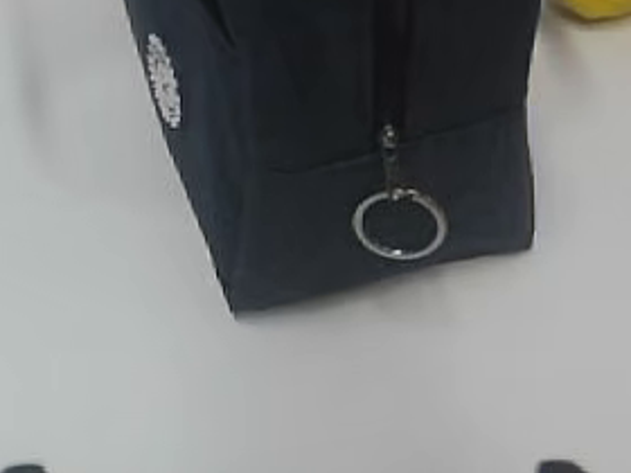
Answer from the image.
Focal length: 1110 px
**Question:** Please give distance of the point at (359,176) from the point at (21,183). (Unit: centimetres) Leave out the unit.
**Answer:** 16.5

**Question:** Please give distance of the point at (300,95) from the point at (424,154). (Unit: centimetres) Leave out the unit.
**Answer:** 5.3

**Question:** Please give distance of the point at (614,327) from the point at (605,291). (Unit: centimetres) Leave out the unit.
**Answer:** 1.6

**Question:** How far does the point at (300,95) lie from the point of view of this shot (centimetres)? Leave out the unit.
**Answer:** 34.7

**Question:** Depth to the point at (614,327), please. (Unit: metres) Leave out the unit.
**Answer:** 0.409

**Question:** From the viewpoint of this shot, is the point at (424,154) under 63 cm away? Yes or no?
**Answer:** Yes

